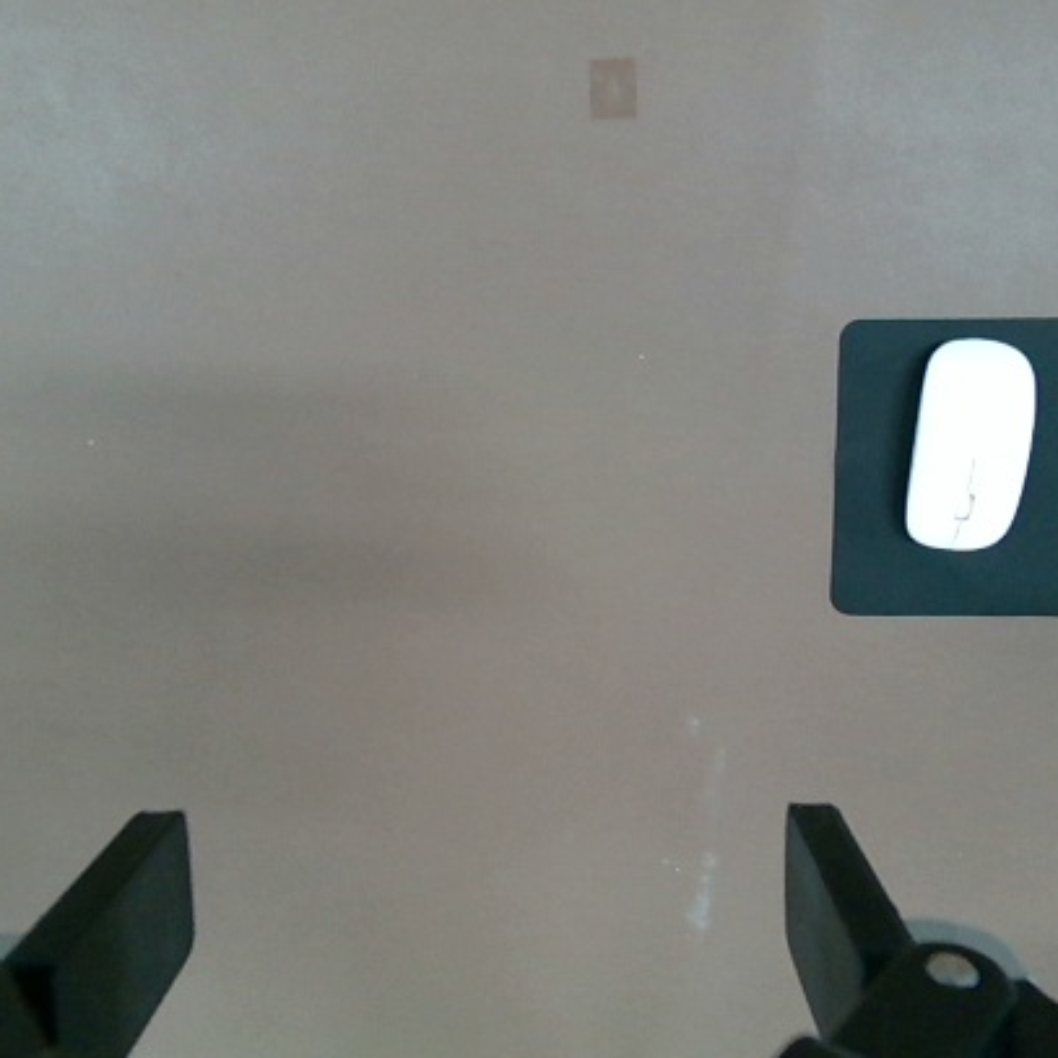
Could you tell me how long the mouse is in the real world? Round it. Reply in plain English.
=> Judging from the image, the mouse is about 0.11 m long.
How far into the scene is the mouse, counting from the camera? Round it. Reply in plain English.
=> The mouse sits 0.52 m from the camera.
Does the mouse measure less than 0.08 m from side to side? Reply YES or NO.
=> YES
